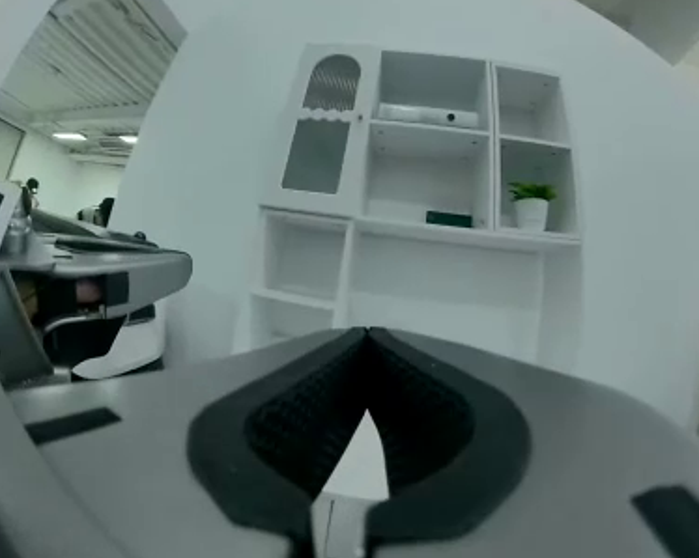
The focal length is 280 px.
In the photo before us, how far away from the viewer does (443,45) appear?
0.95m

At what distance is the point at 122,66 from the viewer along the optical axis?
1.77 metres

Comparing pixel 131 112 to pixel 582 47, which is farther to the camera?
pixel 131 112

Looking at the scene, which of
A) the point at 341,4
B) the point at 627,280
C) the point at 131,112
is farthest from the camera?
the point at 131,112

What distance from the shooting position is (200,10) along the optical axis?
1221 millimetres

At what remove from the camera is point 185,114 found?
1159mm

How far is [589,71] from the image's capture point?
83.8cm

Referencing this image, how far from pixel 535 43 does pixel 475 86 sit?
0.59 m

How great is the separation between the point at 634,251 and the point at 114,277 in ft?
4.68

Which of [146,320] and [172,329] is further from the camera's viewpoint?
[172,329]

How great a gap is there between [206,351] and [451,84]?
1.40 m

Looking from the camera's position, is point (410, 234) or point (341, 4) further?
point (341, 4)

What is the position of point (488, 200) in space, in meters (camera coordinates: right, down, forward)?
(0.401, -0.210, 0.730)

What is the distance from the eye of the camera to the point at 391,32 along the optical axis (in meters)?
0.99

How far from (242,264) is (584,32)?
2.09 metres

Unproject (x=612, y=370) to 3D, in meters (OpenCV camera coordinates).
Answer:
(0.955, 0.415, 0.840)

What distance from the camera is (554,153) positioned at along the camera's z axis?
28.63 inches

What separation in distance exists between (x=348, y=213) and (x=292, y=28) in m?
1.17

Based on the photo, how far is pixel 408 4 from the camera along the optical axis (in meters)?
0.98

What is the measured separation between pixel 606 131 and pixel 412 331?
3.955 feet

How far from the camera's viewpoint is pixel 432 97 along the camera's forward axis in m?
0.91

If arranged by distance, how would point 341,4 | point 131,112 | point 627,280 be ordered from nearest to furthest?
point 627,280, point 341,4, point 131,112

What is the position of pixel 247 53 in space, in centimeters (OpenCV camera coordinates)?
(-56.7, -112.5, 111.5)
